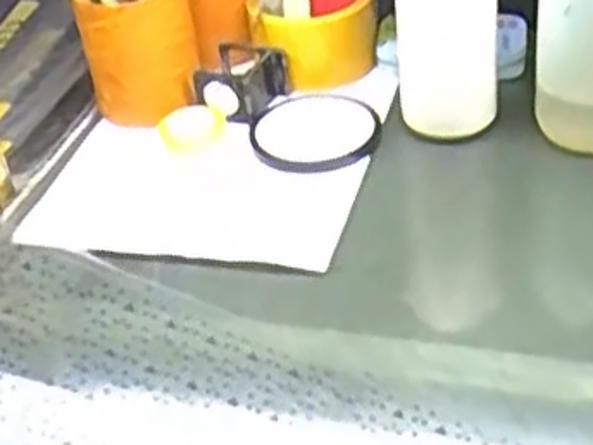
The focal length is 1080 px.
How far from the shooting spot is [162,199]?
0.764 m

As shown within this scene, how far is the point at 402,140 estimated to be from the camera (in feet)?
2.500

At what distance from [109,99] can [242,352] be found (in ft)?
1.283

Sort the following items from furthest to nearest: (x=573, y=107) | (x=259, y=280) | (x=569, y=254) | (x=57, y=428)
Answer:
(x=569, y=254) → (x=573, y=107) → (x=259, y=280) → (x=57, y=428)

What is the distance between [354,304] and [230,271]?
0.076 metres

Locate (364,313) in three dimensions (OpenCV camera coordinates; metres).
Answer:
(0.040, 0.053, 0.635)

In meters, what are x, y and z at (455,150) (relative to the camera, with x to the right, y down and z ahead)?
(0.109, -0.049, 0.745)

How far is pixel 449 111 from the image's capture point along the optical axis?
29.02 inches

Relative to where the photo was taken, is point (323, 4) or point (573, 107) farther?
point (323, 4)

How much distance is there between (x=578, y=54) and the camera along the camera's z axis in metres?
0.682

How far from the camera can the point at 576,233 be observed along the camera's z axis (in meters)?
0.769

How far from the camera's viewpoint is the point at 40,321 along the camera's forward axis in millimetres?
461

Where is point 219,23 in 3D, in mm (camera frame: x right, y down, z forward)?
(-59, -154, 842)

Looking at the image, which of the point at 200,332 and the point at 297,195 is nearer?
the point at 200,332

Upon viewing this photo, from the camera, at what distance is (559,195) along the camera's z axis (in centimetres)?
74.9

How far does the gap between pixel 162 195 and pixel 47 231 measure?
0.275ft

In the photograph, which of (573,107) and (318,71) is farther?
(318,71)

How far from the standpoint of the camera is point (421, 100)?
74.0 cm

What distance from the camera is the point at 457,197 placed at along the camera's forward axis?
0.742m

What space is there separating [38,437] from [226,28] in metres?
0.471

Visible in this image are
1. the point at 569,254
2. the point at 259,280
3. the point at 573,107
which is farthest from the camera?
the point at 569,254

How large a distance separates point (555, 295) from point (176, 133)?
0.302m

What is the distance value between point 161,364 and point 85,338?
0.034 metres
